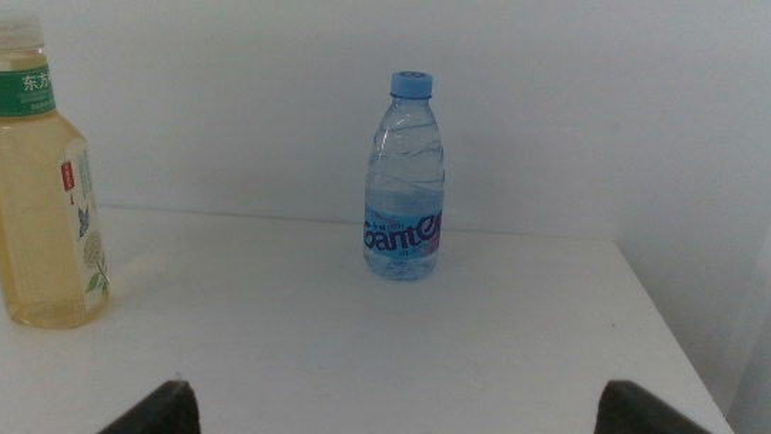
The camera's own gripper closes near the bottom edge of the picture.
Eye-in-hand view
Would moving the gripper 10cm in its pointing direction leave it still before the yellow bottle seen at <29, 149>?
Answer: yes
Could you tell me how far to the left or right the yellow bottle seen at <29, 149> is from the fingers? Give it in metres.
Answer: Estimate: 0.211m to the left.
